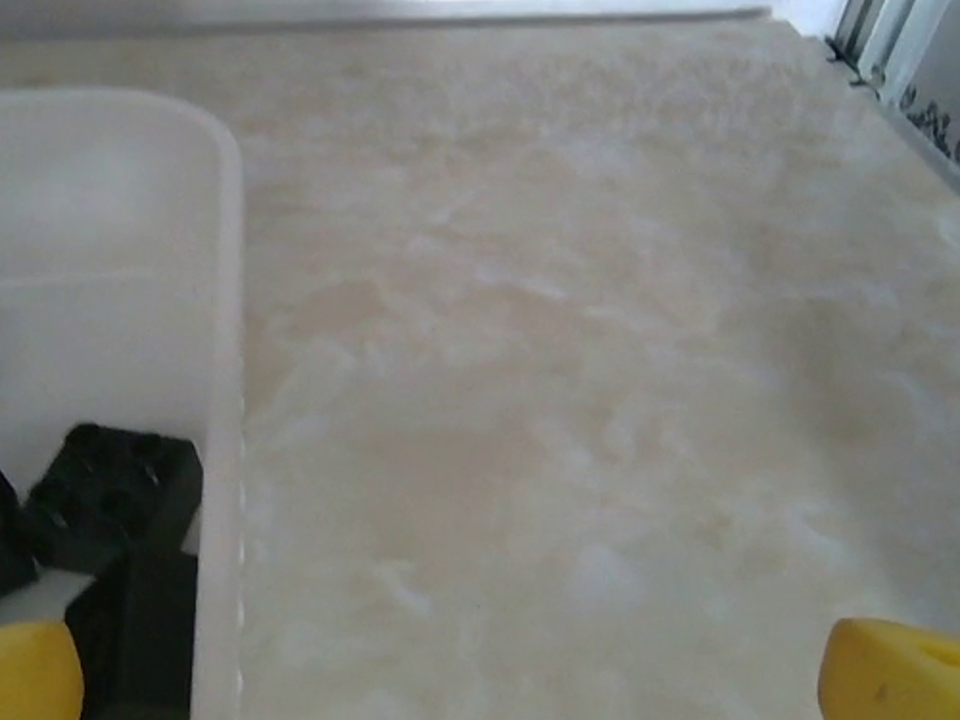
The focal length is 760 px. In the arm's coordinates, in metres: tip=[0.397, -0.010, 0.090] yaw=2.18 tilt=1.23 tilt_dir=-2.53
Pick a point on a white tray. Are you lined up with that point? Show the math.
White tray: at (72, 221)
Going straight down, the gripper lands: below the picture
Gap right in the picture: about -0.116 m
Gap up in the picture: about 0.157 m
Picture right, in the arm's axes = (cos(yaw), sin(yaw)) = (cos(2.18), sin(2.18)) = (-0.572, 0.820)
Picture up, in the arm's axes = (-sin(yaw), cos(yaw)) = (-0.820, -0.572)
Move = gap right * picture right + gap up * picture up = -0.116 * (-0.572, 0.820) + 0.157 * (-0.820, -0.572) = (-0.062, -0.185) m
Goal = tip + move = (0.397, -0.010) + (-0.062, -0.185) = (0.335, -0.195) m
Length of the move = sqrt((-0.062)^2 + (-0.185)^2) = 0.195 m
Lined up (within 0.02 m)? 0.195 >= 0.02, so no
